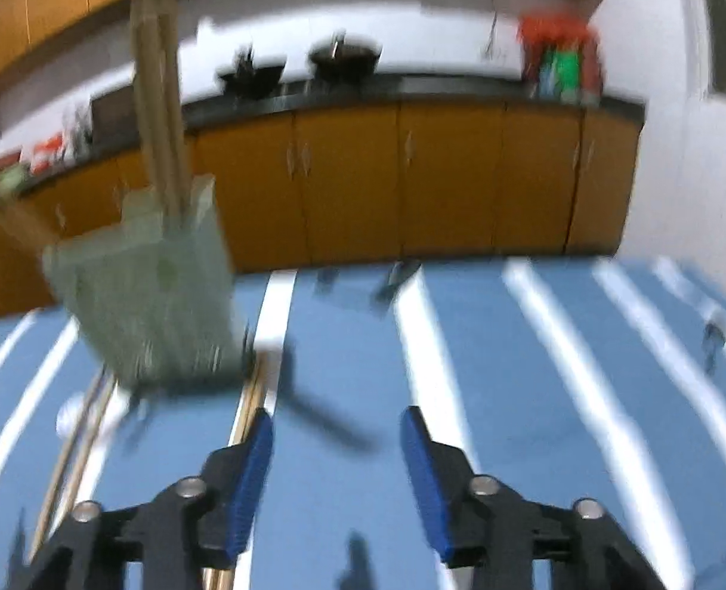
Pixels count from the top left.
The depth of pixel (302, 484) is 8in.
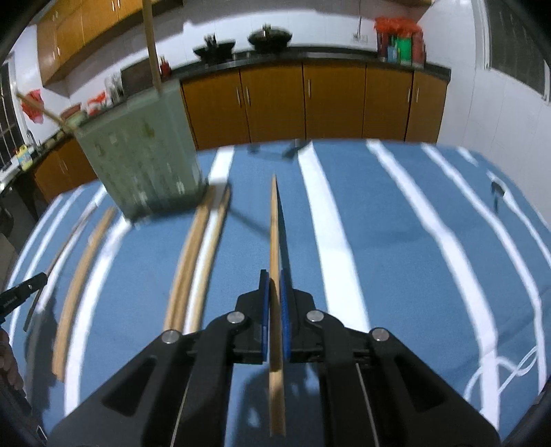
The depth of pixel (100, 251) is 8in.
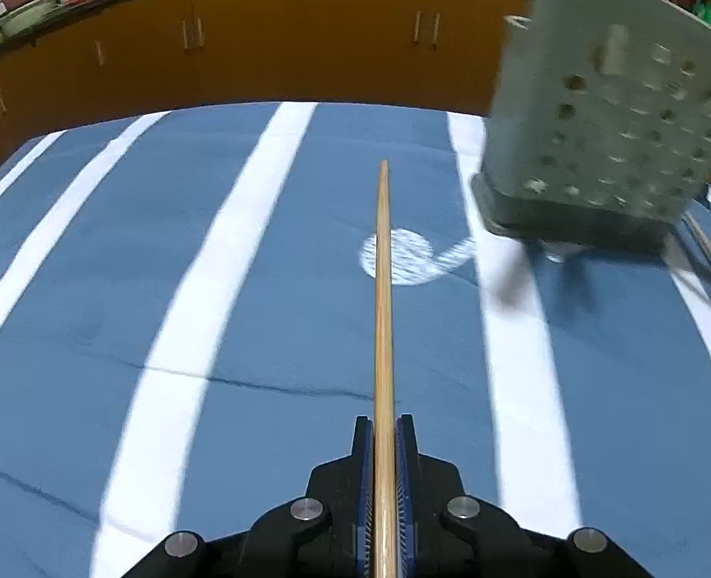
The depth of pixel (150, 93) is 51in.
